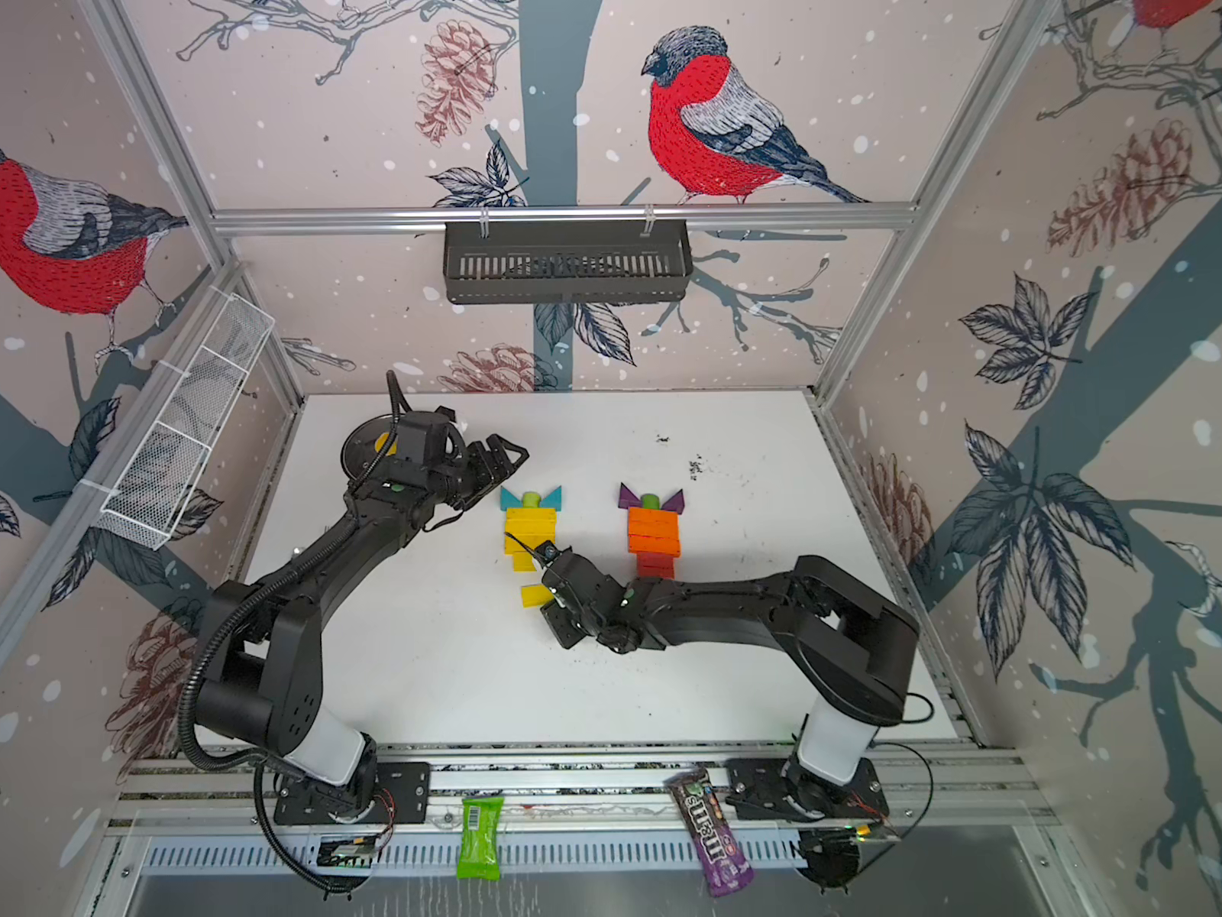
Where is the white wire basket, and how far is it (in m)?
(169, 459), 0.843 m
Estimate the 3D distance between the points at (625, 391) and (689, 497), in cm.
31.9
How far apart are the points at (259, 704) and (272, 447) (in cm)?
85.5
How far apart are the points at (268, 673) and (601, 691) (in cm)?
54.4
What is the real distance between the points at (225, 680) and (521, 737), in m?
0.471
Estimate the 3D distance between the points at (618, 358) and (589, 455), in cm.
24.4
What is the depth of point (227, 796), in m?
0.760
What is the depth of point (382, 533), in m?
0.588
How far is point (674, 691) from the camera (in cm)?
84.2
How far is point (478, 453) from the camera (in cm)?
77.6
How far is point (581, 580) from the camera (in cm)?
70.4
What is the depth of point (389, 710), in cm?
82.9
